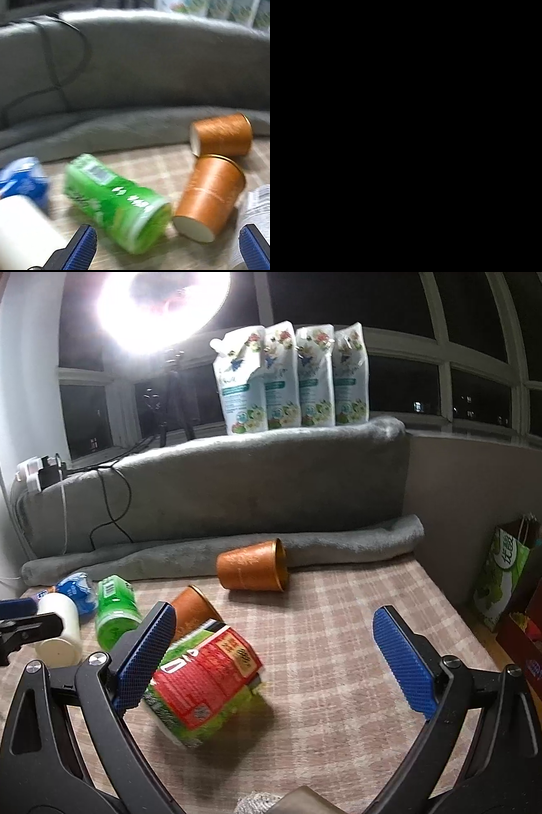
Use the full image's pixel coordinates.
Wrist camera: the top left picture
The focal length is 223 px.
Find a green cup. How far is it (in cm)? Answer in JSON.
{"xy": [118, 204], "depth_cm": 20.0}
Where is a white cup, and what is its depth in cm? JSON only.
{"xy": [22, 237], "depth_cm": 14.7}
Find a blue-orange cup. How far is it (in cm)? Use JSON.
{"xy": [6, 187], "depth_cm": 18.5}
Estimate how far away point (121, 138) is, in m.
0.323
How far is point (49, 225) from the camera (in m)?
0.176
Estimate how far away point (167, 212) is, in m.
0.217
